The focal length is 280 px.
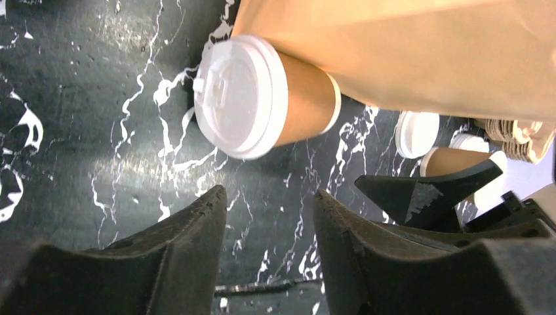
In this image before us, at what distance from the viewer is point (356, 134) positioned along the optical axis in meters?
0.36

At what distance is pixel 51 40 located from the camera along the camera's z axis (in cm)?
18.0

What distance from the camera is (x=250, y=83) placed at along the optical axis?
0.589 feet

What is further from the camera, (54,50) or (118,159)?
(118,159)

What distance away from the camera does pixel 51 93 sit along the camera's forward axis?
0.614 feet

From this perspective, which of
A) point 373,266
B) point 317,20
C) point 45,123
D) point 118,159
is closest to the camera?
point 373,266

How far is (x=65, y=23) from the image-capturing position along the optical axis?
7.17 inches

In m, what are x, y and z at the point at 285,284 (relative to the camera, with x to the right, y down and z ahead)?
(0.016, 0.161, 0.367)

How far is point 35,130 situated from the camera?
188 mm

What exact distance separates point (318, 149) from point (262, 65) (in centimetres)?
17.4

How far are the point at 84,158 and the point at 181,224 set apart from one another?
0.521ft

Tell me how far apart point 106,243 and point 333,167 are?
0.25m

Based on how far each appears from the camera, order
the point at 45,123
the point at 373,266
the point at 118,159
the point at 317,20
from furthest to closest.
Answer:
the point at 118,159
the point at 45,123
the point at 317,20
the point at 373,266

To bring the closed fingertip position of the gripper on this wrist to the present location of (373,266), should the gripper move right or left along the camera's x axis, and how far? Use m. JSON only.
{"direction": "right", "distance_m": 0.024}

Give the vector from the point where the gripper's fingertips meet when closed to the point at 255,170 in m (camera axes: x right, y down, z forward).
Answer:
(-0.016, -0.007, 0.144)

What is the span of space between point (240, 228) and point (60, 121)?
18.5 centimetres

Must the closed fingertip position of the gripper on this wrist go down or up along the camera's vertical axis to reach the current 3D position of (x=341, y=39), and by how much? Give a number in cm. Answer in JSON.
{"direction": "up", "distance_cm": 9.2}

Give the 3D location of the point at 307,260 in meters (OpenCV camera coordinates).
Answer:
(0.047, 0.134, 0.377)

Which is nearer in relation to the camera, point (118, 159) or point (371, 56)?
point (371, 56)

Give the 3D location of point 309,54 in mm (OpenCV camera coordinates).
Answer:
(27, -77, 205)

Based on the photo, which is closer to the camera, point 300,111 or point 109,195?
point 300,111

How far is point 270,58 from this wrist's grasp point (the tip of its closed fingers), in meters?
0.09

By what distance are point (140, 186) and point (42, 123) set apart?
0.261 feet

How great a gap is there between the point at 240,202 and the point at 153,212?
0.278 feet

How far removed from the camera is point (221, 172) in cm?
27.2

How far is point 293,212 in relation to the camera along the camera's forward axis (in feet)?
1.11

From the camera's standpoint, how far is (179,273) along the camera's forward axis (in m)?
0.08
